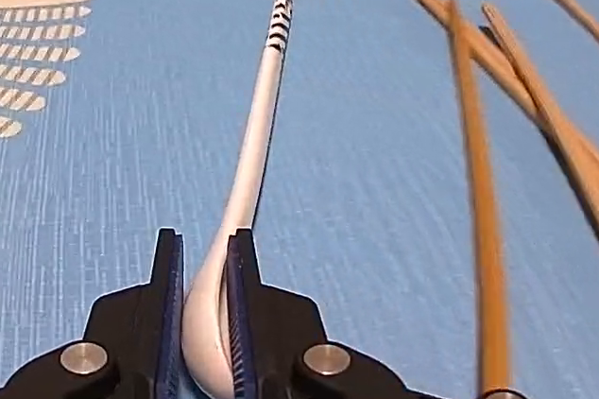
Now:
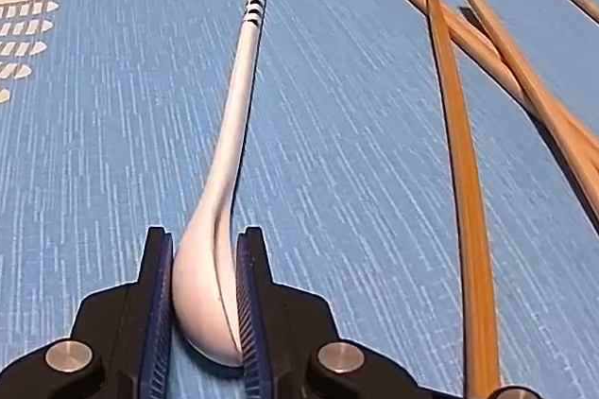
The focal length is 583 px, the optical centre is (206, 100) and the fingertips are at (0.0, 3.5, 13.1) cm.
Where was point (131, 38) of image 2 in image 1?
[163, 46]
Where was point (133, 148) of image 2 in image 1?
[169, 160]
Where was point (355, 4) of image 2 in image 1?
[380, 19]
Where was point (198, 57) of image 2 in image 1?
[229, 67]
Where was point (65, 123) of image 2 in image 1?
[102, 132]
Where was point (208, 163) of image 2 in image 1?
[234, 174]
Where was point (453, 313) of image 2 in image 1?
[472, 332]
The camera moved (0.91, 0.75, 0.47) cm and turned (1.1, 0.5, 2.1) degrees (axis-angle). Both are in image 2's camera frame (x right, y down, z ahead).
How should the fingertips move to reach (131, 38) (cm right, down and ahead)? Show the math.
In image 1: (163, 46)
Lens distortion: small
Without the rotation = (163, 46) rotated by (-1.1, -0.5, -2.1) degrees = (156, 59)
Shift in x = 156 − 131 = 25 px
Pixels from centre = 156 − 206 = -50 px
Depth = (focal length × move right − pixels from centre × move ahead) ÷ shift = (583 × 0.91 − (-50) × 0.47) ÷ 25 = (530.53 − (-23.5)) ÷ 25 = 554.03 ÷ 25 = 22.2 cm
Right of the camera = (x − centre x) × depth ÷ focal length = (131 − 206) × 22.2 ÷ 583 = -2.9 cm
Down from the camera = (y − centre y) × depth ÷ focal length = (38 − 100) × 22.2 ÷ 583 = -2.4 cm
Offset = (right, down, depth) − fingertips = (-2.9, -2.4, 22.2) − (0.0, 3.5, 13.1) = (-2.9, -5.9, 9.1) cm
Would closing now pinch that exact spot? no
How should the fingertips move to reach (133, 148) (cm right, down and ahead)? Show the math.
In image 1: (169, 160)
Lens distortion: small
Without the rotation = (169, 160) rotated by (-1.1, -0.5, -2.1) degrees = (166, 173)
Shift in x = 166 − 133 = 33 px
Pixels from centre = 166 − 206 = -40 px
Depth = (focal length × move right − pixels from centre × move ahead) ÷ shift = (583 × 0.91 − (-40) × 0.47) ÷ 33 = (530.53 − (-18.8)) ÷ 33 = 549.33 ÷ 33 = 16.6 cm
Right of the camera = (x − centre x) × depth ÷ focal length = (133 − 206) × 16.6 ÷ 583 = -2.1 cm
Down from the camera = (y − centre y) × depth ÷ focal length = (148 − 100) × 16.6 ÷ 583 = 1.4 cm
Offset = (right, down, depth) − fingertips = (-2.1, 1.4, 16.6) − (0.0, 3.5, 13.1) = (-2.1, -2.1, 3.5) cm
Would closing now pinch that exact spot? no
